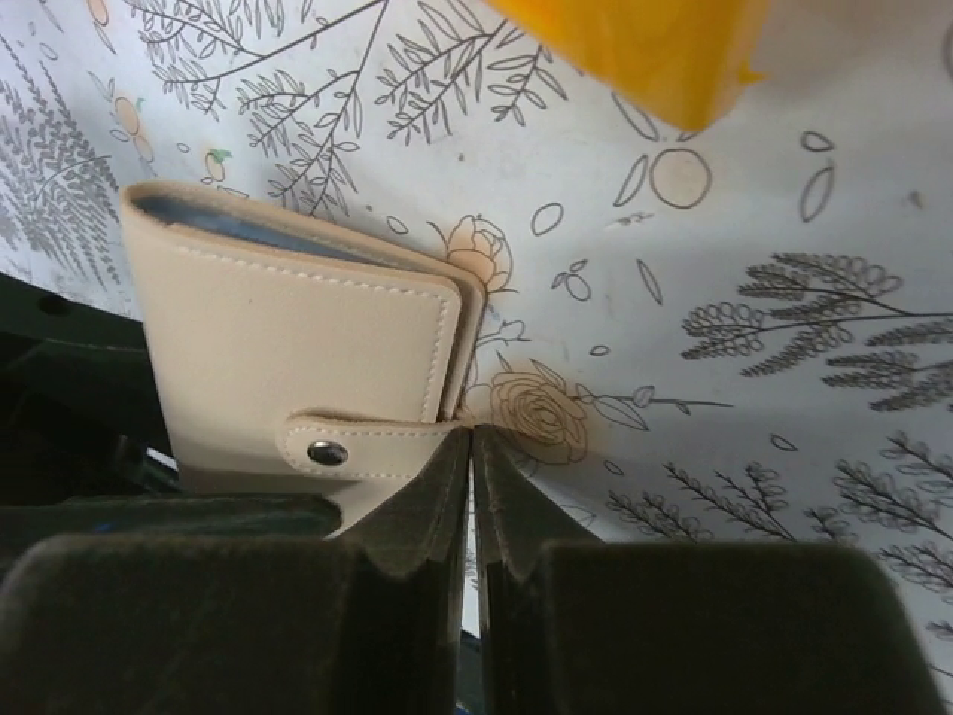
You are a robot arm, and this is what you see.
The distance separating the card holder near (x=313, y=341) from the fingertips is 4.8 centimetres.
